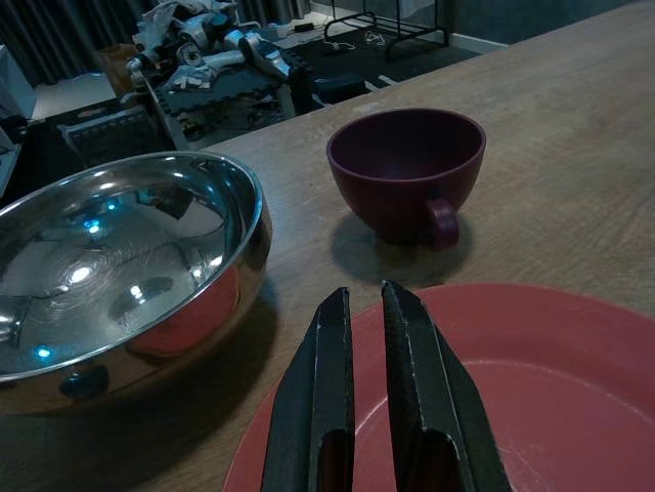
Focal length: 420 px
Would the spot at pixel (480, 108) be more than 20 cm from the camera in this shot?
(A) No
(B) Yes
B

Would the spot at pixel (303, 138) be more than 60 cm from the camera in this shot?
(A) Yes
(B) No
B

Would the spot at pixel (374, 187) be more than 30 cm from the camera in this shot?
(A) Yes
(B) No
B

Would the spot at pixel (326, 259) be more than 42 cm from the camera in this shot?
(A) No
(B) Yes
A

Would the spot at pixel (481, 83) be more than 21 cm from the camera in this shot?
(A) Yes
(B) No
A

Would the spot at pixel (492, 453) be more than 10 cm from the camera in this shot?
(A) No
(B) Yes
A

